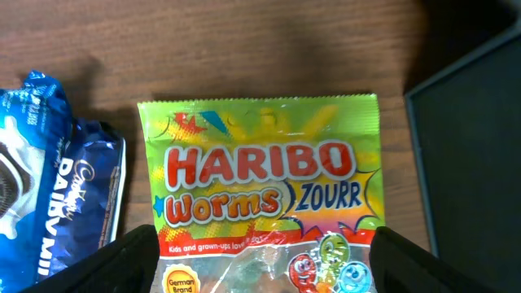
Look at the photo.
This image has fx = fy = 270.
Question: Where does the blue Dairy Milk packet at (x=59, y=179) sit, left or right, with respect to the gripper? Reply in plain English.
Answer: With the gripper as reference, the blue Dairy Milk packet at (x=59, y=179) sits to the left.

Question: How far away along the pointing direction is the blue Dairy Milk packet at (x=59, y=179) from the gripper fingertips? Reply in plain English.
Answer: Along where the gripper points, the separation between its tips and the blue Dairy Milk packet at (x=59, y=179) is 5 cm.

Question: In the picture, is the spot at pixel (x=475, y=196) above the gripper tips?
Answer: Yes.

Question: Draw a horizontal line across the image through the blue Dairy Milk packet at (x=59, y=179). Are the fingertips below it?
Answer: Yes.

